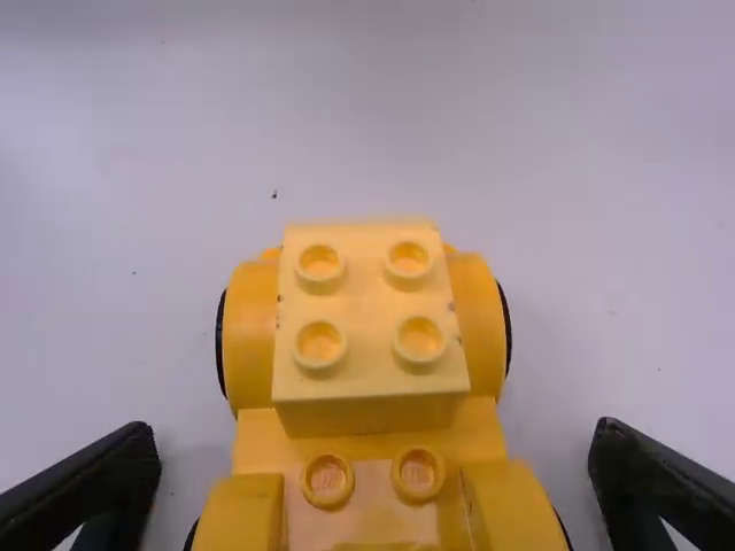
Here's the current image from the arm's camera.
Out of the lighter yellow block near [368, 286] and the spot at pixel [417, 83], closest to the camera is the lighter yellow block near [368, 286].
